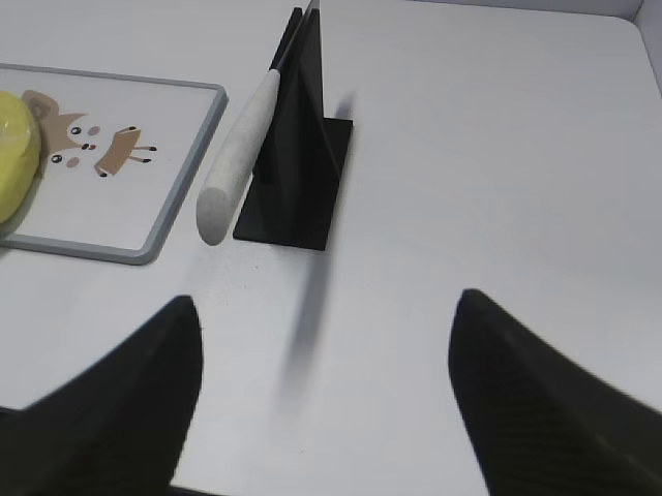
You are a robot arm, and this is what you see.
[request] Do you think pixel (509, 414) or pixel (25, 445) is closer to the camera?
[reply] The nearer one is pixel (25, 445).
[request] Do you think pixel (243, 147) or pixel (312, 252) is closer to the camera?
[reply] The nearer one is pixel (243, 147).
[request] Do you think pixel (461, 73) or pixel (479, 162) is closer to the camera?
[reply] The nearer one is pixel (479, 162).
